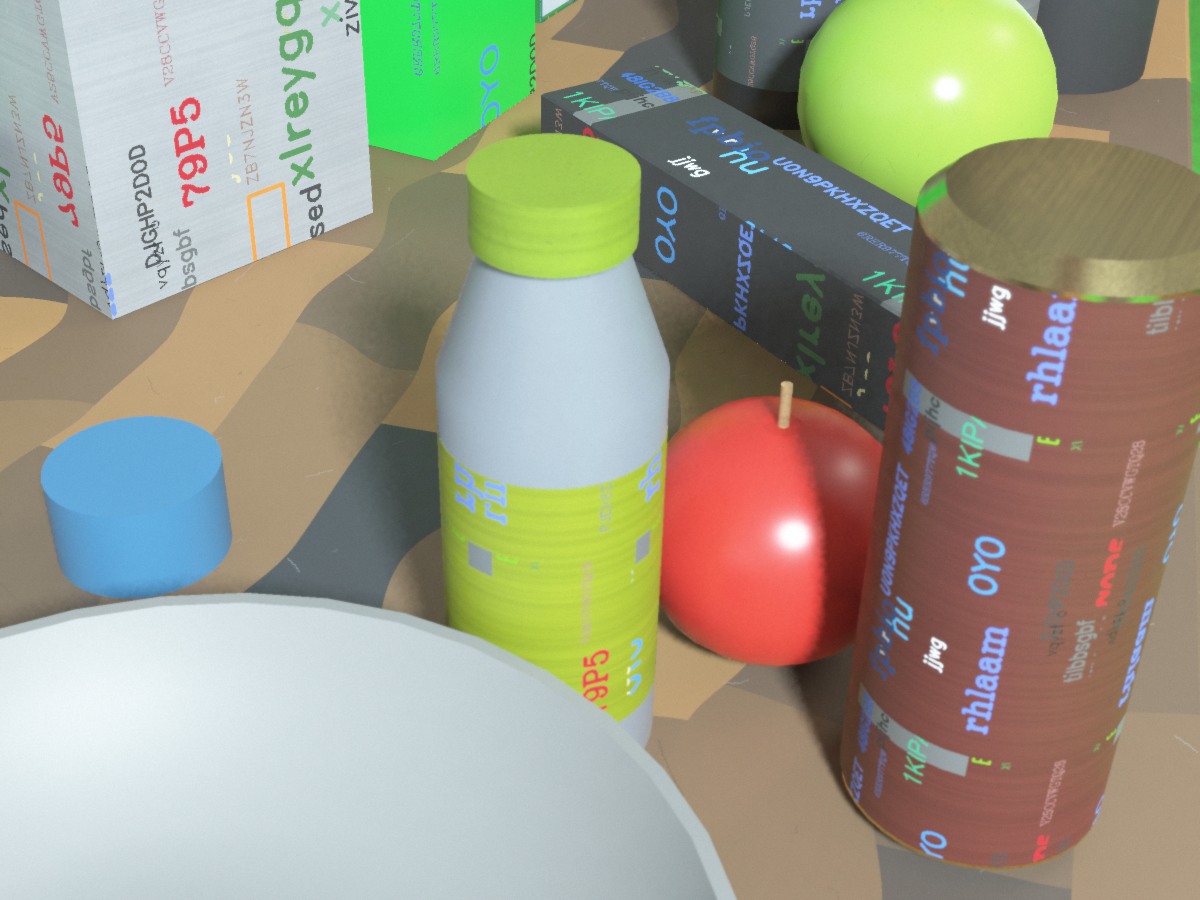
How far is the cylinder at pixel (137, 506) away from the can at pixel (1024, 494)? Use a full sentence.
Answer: The Euclidean distance from the cylinder at pixel (137, 506) to the can at pixel (1024, 494) measures 20.5 centimetres.
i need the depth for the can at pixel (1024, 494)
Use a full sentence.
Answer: From where the picture was taken, the can at pixel (1024, 494) is about 27.1 centimetres away.
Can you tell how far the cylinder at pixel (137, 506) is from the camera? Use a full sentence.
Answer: The cylinder at pixel (137, 506) sits 37.8 centimetres from the camera.
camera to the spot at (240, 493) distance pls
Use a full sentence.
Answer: The distance from the camera to the spot at (240, 493) is 42.3 centimetres.
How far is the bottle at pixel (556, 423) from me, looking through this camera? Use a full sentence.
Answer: The camera sees the bottle at pixel (556, 423) at a depth of 28.9 centimetres.
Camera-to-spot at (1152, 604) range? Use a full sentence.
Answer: The depth of the spot at (1152, 604) is 29.7 centimetres.
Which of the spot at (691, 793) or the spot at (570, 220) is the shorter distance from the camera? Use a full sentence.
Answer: Comparing how far the spot at (691, 793) and the spot at (570, 220) are from the camera, the nearer is the spot at (570, 220).
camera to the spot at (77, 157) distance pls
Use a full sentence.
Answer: The range from the camera to the spot at (77, 157) is 46.5 centimetres.
